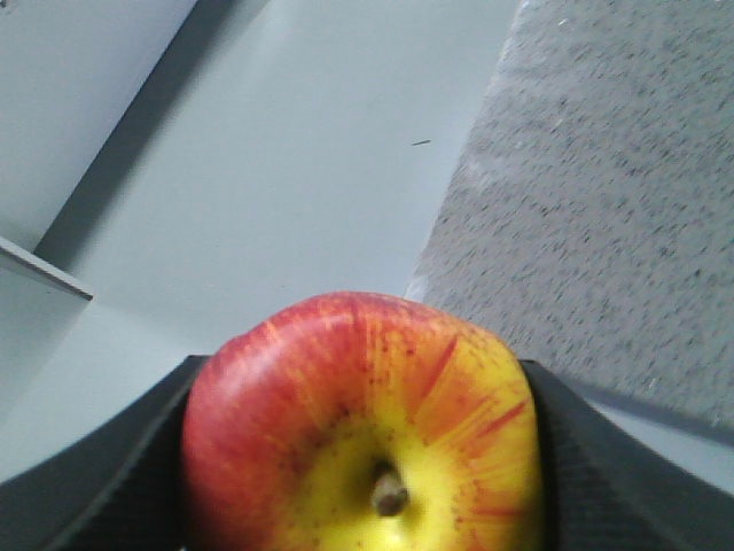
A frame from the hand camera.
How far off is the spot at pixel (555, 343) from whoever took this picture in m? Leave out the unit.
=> 0.288
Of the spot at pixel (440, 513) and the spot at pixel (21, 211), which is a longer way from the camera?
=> spot at pixel (21, 211)
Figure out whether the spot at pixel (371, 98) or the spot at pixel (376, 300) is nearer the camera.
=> spot at pixel (376, 300)
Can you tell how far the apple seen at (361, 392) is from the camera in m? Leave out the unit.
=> 0.089
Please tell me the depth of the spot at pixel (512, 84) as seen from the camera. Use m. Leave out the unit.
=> 0.378
